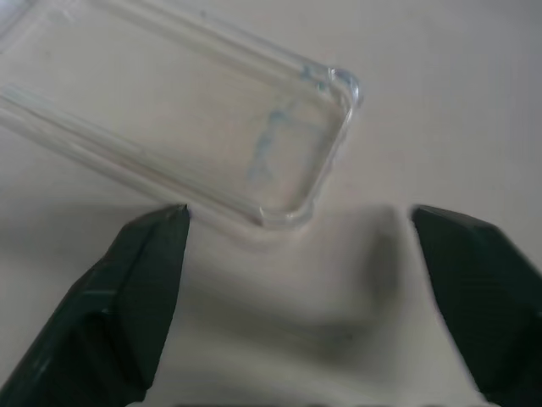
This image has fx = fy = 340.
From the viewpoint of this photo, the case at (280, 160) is 11 cm away.
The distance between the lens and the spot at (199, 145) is 11 cm.
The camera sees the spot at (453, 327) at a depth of 8 cm.
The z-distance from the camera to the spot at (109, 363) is 6 cm.
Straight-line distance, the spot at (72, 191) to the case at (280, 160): 6 cm.
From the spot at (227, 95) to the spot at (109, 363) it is 9 cm.
